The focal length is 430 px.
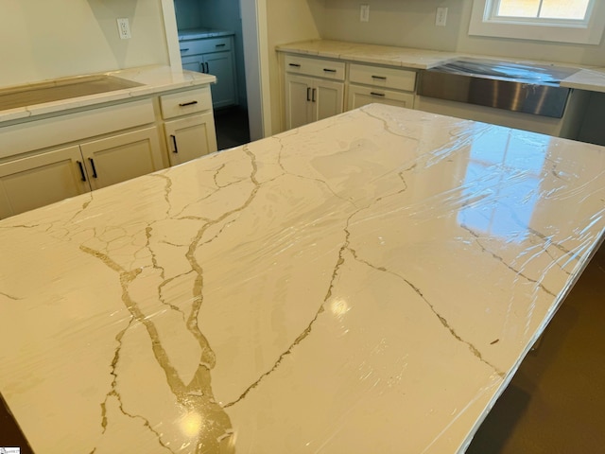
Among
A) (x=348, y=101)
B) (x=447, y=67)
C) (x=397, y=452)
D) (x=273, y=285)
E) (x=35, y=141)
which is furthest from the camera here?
(x=348, y=101)

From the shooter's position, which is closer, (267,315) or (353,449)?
(353,449)

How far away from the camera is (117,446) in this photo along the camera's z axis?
56 centimetres

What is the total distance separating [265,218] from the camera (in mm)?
1055

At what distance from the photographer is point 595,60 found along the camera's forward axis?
2715 millimetres

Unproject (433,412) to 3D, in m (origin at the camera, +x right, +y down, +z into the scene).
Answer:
(0.18, 0.26, 0.60)

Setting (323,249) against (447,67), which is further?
(447,67)

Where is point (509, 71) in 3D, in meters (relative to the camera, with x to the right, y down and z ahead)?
(1.29, -0.97, 2.69)

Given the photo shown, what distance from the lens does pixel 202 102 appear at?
2.53 m

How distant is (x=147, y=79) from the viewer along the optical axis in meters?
2.44

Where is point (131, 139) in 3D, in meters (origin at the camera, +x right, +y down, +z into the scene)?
(-0.90, -0.46, 2.29)

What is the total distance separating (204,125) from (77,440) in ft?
7.33

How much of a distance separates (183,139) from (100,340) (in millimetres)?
1977

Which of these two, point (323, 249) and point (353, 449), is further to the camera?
point (323, 249)

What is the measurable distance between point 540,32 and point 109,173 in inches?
111

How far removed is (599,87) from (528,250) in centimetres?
182

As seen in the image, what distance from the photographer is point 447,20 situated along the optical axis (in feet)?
10.6

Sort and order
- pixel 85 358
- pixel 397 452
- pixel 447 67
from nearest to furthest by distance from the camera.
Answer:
pixel 397 452 → pixel 85 358 → pixel 447 67

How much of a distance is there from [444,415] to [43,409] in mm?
558

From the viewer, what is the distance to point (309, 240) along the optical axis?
3.18ft

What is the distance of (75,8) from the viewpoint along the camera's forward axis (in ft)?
7.95

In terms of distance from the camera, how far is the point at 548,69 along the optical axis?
271 centimetres

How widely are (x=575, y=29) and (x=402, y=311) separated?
9.30 feet
